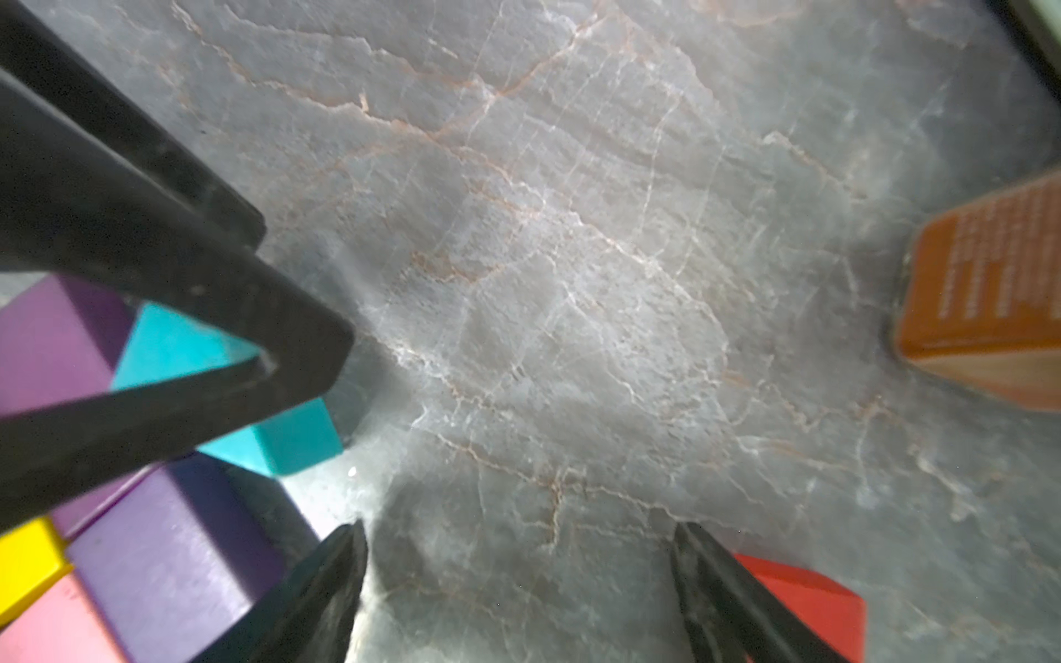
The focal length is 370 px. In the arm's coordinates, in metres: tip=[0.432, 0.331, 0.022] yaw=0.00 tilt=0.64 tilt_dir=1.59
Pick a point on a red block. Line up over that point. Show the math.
Red block: pixel (803, 598)
Going straight down, the gripper lands at: (522, 532)
Error right in the image ≈ 0.065 m
Error up in the image ≈ -0.009 m
Image right, in the arm's axes = (cos(yaw), sin(yaw)) = (cos(0.00), sin(0.00)) = (1.000, 0.000)
Image up, in the arm's axes = (-sin(yaw), cos(yaw)) = (0.000, 1.000)
Move = error right × image right + error up × image up = 0.065 × (1.000, 0.000) + (-0.009) × (0.000, 1.000) = (0.065, -0.009) m
New position = tip + move = (0.432, 0.331) + (0.065, -0.009) = (0.497, 0.322) m
Distance to move = √(0.065² + (-0.009)²) = 0.066 m
Lined up before the move (within 0.02 m)? 0.066 ≥ 0.02, so no
